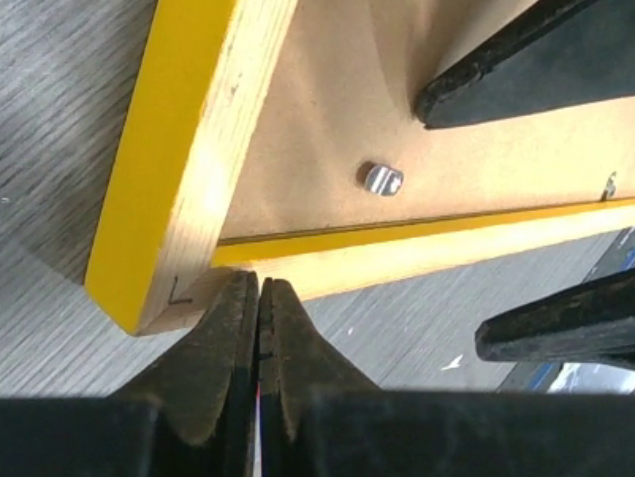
The camera sees the point at 233,403 at a depth of 8 centimeters.
The point at 209,330 lies at roughly 11 centimeters from the camera.
Looking through the camera, the point at 319,362 is about 9 centimeters away.
Of the point at 51,276 and the point at 445,125, the camera is farther from the point at 445,125.
The point at 263,46 has a depth from the camera of 12 centimeters.
Taking depth into account, the point at 445,125 and the point at 319,362 are 11 centimeters apart.
The distance separating the point at 263,46 and the point at 51,276 is roughly 6 centimeters.
